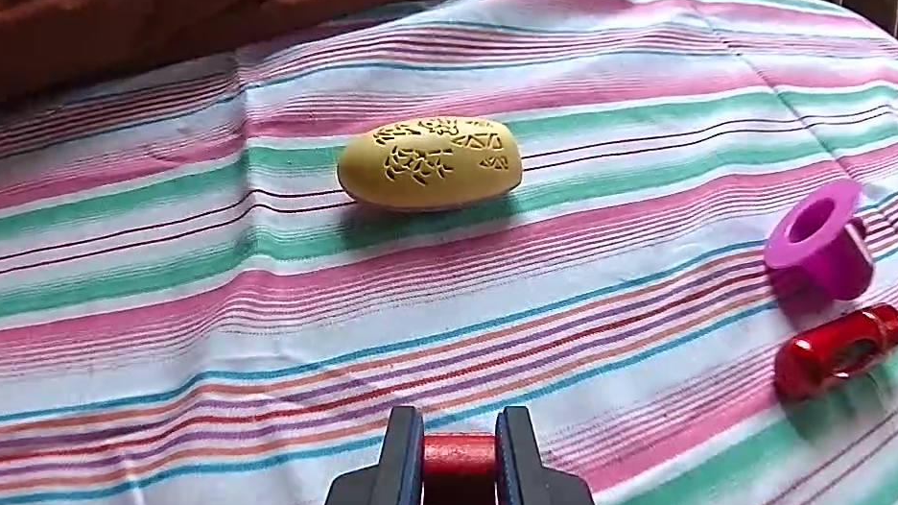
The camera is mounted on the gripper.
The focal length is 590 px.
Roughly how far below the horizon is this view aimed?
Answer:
50°.
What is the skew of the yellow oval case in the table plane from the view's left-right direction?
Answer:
12°.
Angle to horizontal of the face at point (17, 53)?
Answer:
87°.
